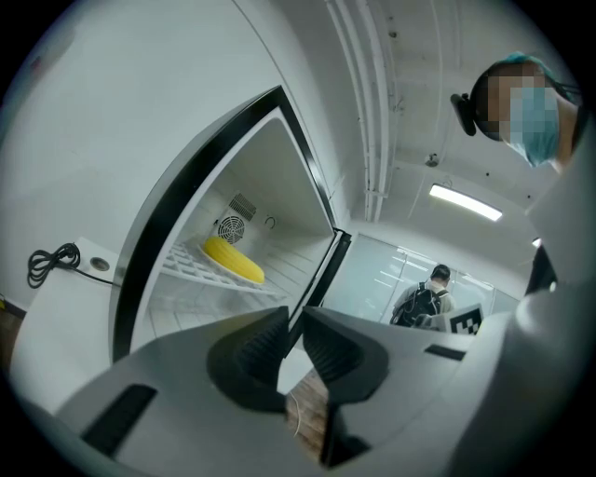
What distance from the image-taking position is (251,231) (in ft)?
1.412

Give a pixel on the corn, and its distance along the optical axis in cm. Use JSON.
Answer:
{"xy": [233, 262], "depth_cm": 27.3}

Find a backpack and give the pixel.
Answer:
[424,299]

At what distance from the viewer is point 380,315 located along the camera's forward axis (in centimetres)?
216.9

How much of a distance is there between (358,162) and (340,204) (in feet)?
3.072

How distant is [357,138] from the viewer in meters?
1.928

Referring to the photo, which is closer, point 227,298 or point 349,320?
point 349,320

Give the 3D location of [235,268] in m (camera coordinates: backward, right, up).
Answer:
(-0.268, -0.126, -0.061)

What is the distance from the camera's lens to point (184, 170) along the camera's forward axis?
0.302 feet

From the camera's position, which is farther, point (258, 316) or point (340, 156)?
point (340, 156)

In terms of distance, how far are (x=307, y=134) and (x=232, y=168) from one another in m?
1.111

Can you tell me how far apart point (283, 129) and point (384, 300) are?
9.632 ft

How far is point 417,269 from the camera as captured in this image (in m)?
2.172

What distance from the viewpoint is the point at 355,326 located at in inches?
2.66

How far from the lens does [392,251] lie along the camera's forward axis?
246.7cm

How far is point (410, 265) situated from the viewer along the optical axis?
225.6 cm

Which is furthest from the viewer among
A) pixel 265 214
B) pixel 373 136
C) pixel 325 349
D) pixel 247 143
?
pixel 373 136

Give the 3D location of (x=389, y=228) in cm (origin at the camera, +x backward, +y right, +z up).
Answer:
(-261.7, 192.3, 21.1)

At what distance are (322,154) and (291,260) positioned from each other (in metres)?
1.368
